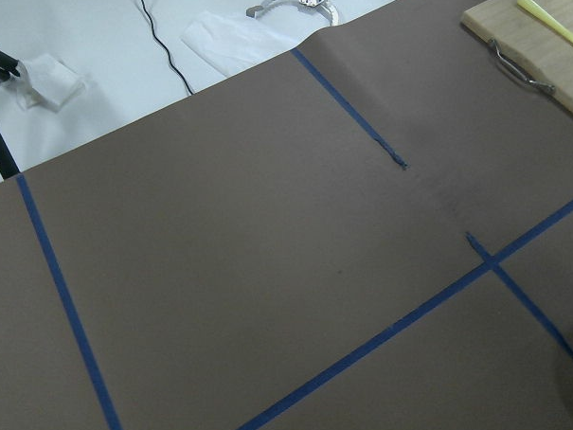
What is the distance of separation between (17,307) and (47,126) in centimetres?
36.5

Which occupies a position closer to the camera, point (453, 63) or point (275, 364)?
point (275, 364)

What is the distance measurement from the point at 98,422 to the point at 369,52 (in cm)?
55.8

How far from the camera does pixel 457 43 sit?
0.634 m

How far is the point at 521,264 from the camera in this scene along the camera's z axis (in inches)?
18.43

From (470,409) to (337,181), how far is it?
27.2cm

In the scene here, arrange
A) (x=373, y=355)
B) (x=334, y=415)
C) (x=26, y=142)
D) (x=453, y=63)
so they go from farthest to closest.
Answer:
(x=26, y=142), (x=453, y=63), (x=373, y=355), (x=334, y=415)

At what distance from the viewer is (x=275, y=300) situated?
0.450 metres

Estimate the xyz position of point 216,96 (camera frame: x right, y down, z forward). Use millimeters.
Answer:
(-93, -159, 590)

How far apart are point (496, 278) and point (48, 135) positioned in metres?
0.671

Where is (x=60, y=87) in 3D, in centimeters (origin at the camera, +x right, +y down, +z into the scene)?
(-37.9, -21.3, 74.1)

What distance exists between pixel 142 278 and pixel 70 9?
2.125ft

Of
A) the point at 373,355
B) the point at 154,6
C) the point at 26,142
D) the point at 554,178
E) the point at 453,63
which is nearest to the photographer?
the point at 373,355

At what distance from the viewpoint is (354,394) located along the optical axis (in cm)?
40.5

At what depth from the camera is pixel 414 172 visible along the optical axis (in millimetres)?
526

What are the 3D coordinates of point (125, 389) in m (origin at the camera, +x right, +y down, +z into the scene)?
(-0.150, 0.163, 0.410)

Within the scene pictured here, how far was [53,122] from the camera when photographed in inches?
28.02

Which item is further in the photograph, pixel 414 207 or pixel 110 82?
pixel 110 82

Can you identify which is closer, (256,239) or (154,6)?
(256,239)

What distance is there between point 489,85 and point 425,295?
32.2 cm

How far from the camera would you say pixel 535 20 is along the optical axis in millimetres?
636

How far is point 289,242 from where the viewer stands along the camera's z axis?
0.482 metres

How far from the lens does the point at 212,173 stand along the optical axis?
0.529 meters
